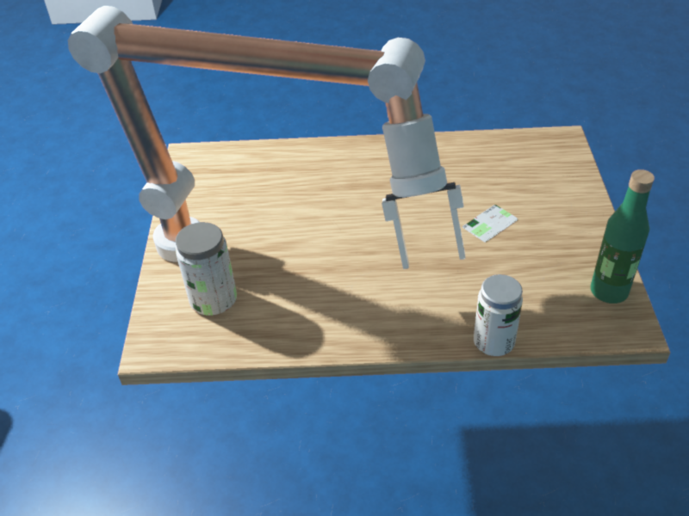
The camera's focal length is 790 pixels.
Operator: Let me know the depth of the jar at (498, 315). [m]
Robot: 1.10 metres
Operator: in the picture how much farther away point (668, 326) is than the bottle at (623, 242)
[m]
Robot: 1.08 metres
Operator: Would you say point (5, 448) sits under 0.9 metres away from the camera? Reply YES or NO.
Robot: NO
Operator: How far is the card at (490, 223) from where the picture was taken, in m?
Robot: 1.38 metres
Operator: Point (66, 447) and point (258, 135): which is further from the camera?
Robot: point (258, 135)
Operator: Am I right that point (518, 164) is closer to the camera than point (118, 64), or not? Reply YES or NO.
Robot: NO
